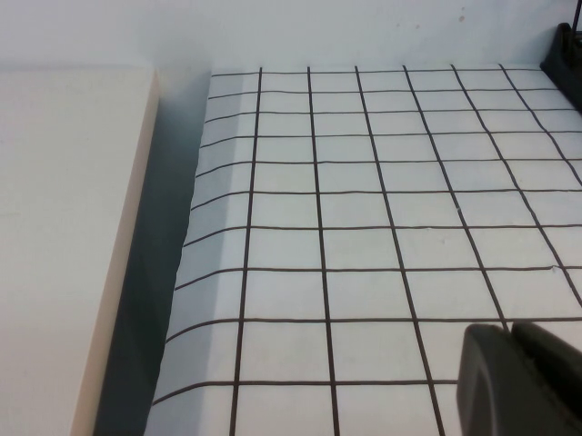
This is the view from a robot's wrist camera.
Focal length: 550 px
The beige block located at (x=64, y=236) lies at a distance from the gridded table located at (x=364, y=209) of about 8.7 inches.
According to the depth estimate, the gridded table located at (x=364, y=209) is 17.2 inches from the camera.
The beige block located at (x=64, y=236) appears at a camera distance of 15.2 inches.
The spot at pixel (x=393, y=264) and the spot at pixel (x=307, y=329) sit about 3.3 inches from each other.
